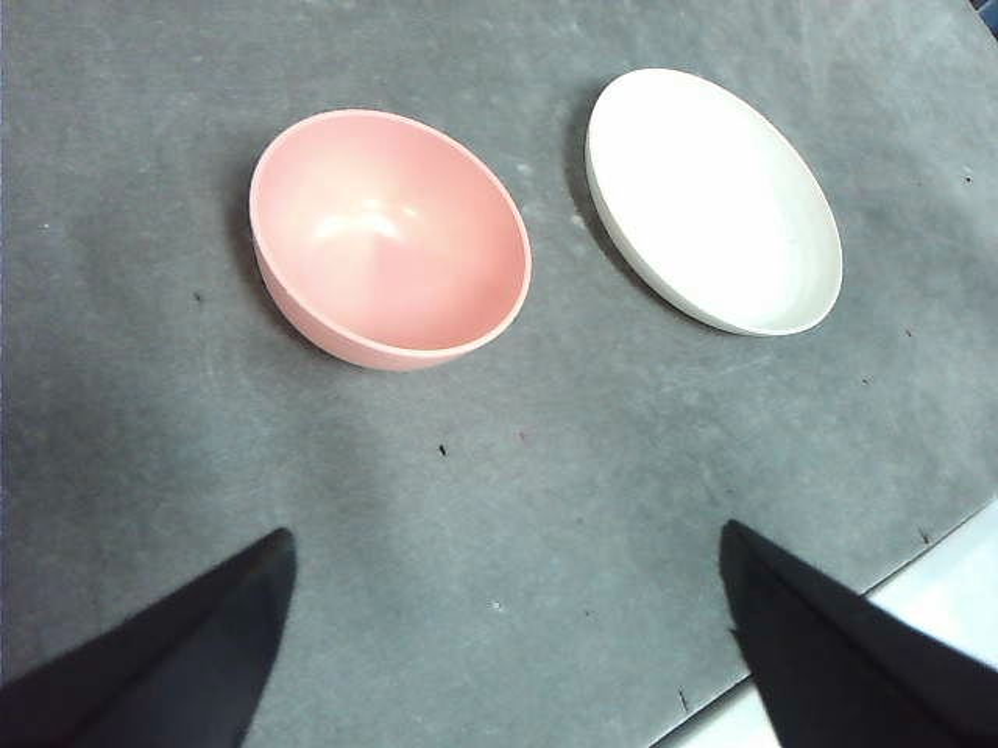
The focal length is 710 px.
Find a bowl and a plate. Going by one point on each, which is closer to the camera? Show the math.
Bowl: pixel (390, 239), depth ≈ 34.9 cm
Plate: pixel (713, 200), depth ≈ 48.6 cm
Comparison: 34.9 < 48.6
Closer: bowl
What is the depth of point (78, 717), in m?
0.071
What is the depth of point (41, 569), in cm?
24.0
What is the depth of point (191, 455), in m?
0.275
